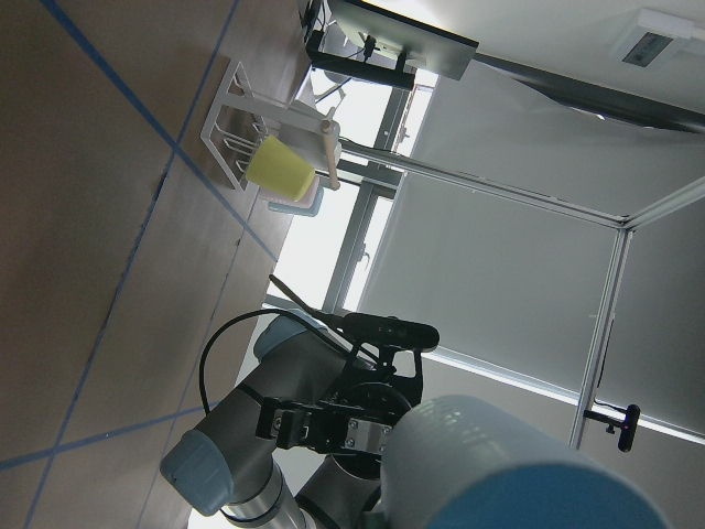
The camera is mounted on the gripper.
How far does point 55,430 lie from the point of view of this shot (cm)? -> The camera is 58.8 centimeters from point 55,430.
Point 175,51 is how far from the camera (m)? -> The camera is 0.598 meters from point 175,51.
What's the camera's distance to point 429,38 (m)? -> The camera is 1.044 meters from point 429,38.
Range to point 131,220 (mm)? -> Looks like 616 millimeters.
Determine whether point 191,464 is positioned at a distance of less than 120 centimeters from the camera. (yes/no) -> Yes.
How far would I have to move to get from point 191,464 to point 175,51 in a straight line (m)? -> About 0.462 meters, straight-line.
